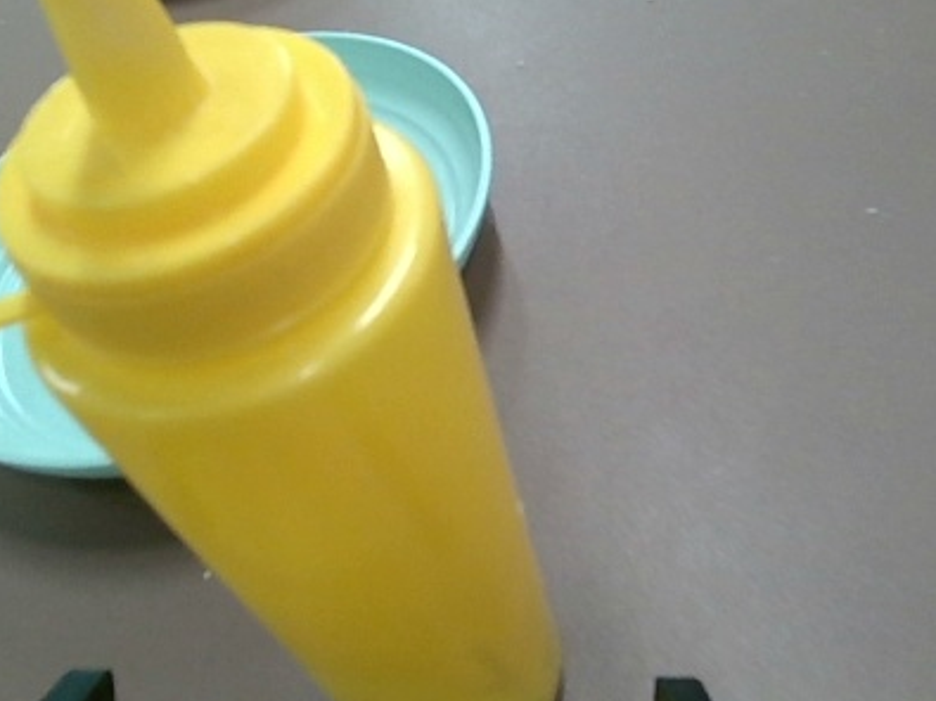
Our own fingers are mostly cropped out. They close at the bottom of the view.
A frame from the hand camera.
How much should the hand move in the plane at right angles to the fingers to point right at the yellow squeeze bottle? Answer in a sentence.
Move 0.4 inches left and 3.1 inches up to align with the yellow squeeze bottle.

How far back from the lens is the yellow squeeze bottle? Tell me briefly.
Roughly 3.1 inches from the viewpoint.

